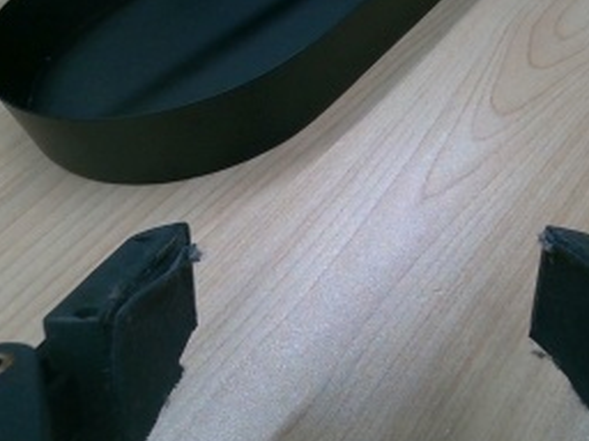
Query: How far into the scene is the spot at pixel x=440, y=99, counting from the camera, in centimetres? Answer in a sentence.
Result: The distance from the camera to the spot at pixel x=440, y=99 comes out to 18.3 cm.
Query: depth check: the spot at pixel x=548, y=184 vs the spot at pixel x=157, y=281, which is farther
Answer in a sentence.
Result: Depth comparison of the spot at pixel x=548, y=184 and the spot at pixel x=157, y=281: the farther is the spot at pixel x=548, y=184.
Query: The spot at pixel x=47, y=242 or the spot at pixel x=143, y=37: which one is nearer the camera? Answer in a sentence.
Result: Of the spot at pixel x=47, y=242 and the spot at pixel x=143, y=37, the lower depth value goes to the spot at pixel x=47, y=242.
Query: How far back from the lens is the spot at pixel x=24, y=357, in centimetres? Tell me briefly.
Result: The spot at pixel x=24, y=357 sits 6.6 cm from the camera.
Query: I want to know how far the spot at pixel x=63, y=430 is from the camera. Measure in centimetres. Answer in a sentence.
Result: Measured from the camera, the spot at pixel x=63, y=430 is 6.9 cm away.
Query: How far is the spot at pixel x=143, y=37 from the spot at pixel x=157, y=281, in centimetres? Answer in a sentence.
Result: Measured in 3D, the distance from the spot at pixel x=143, y=37 to the spot at pixel x=157, y=281 is 19.3 cm.
